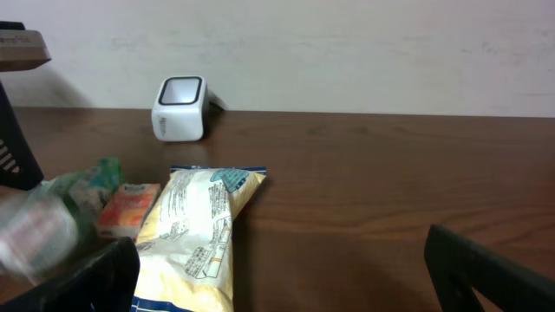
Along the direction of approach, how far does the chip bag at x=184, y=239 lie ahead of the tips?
The gripper's remaining advance to be level with the chip bag at x=184, y=239 is 133 mm.
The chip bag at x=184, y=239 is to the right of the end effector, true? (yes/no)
no
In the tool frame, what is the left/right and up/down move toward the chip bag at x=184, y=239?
In the gripper's frame, pointing the fingers straight at the chip bag at x=184, y=239 calls for a shift of 85 mm left and 110 mm down.
